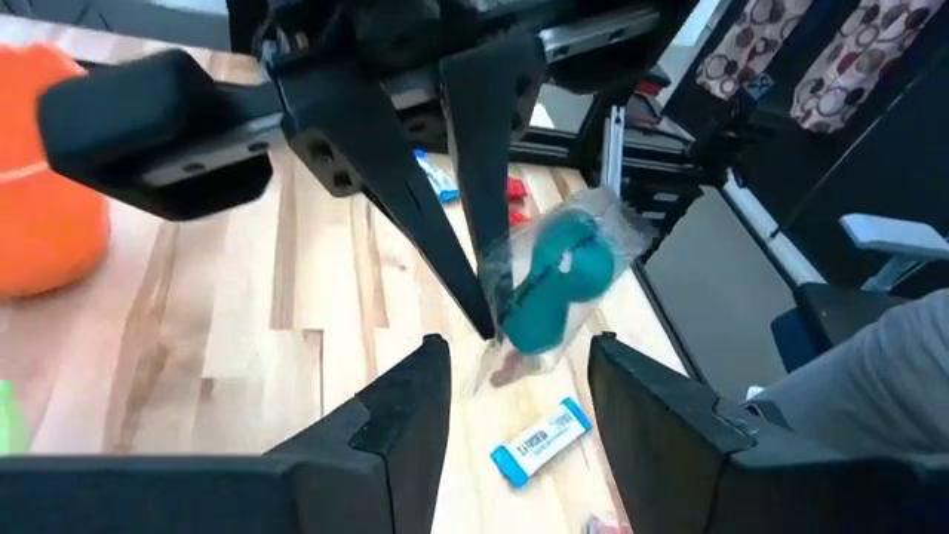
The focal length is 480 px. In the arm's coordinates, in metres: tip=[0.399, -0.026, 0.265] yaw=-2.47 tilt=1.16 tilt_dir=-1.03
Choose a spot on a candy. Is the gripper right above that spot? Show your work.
Candy: pixel (556, 289)
Going straight down, the gripper lands: below the picture
Offset right in the picture ≈ 0.010 m
Offset up in the picture ≈ 0.022 m
Picture right, in the arm's axes = (cos(yaw), sin(yaw)) = (cos(-2.47), sin(-2.47)) = (-0.783, -0.622)
Picture up, in the arm's axes = (-sin(yaw), cos(yaw)) = (0.622, -0.783)
Move = offset right × picture right + offset up × picture up = 0.010 × (-0.783, -0.622) + 0.022 × (0.622, -0.783) = (0.006, -0.023) m
New position = tip + move = (0.399, -0.026) + (0.006, -0.023) = (0.405, -0.049) m
Distance to move = √(0.006² + (-0.023)²) = 0.024 m
Lined up (within 0.02 m)? 0.024 ≥ 0.02, so no
